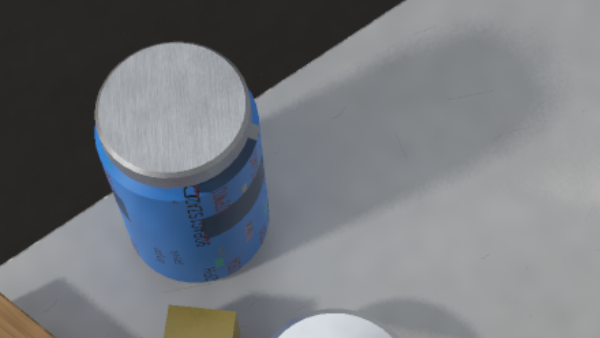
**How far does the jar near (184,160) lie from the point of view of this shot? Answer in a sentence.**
The jar near (184,160) appears at a camera distance of 55.3cm.

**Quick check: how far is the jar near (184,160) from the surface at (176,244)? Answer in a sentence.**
The 3D distance between the jar near (184,160) and the surface at (176,244) comes to 7.6cm.

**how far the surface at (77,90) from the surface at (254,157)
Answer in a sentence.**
The segment joining the surface at (77,90) and the surface at (254,157) has a length of 51.6cm.

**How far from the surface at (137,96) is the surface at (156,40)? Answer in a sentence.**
A string stretched from the surface at (156,40) to the surface at (137,96) would measure 52.6cm.

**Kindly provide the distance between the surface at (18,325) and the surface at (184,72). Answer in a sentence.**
A straight line from the surface at (18,325) to the surface at (184,72) would be 16.9cm long.

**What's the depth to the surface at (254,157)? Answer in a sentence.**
The range from the camera to the surface at (254,157) is 58.4cm.

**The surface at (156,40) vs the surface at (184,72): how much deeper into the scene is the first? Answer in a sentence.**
Seen from the camera, the surface at (156,40) lies further off than the surface at (184,72) by about 51.1cm.

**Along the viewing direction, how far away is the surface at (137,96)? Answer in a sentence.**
The surface at (137,96) is at a depth of 56.9cm.

